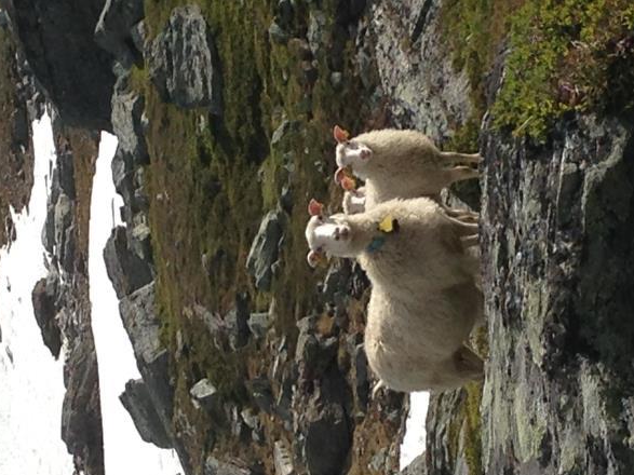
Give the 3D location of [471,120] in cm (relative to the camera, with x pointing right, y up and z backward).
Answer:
(262, 199, -1611)

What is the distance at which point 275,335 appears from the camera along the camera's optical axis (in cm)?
2968

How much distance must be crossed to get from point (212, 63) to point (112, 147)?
10.0 meters

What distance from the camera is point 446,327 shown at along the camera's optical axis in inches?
553

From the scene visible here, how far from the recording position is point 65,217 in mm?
42154

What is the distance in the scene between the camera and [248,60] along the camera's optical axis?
96.8 ft

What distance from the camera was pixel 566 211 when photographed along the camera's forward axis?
29.3 ft

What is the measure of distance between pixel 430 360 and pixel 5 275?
36899mm

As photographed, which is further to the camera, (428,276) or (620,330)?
(428,276)

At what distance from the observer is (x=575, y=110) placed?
29.5 feet

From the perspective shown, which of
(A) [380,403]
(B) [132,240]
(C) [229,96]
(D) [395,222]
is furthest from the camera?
(B) [132,240]

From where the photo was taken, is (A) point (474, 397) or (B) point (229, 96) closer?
(A) point (474, 397)

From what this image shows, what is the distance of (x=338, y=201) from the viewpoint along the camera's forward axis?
26096 millimetres

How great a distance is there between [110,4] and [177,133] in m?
5.11

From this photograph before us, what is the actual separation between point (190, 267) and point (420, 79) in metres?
17.4

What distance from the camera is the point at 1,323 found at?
47.2m

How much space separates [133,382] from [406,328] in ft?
78.4

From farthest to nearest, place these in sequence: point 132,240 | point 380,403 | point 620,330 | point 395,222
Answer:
point 132,240
point 380,403
point 395,222
point 620,330

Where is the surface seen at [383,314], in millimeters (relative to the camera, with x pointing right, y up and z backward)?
(1010, -1167, -14298)

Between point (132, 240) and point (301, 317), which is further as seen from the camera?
point (132, 240)

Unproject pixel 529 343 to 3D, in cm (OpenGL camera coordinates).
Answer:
(221, -111, -987)

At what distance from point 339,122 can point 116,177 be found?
1382 cm

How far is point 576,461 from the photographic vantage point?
9211mm
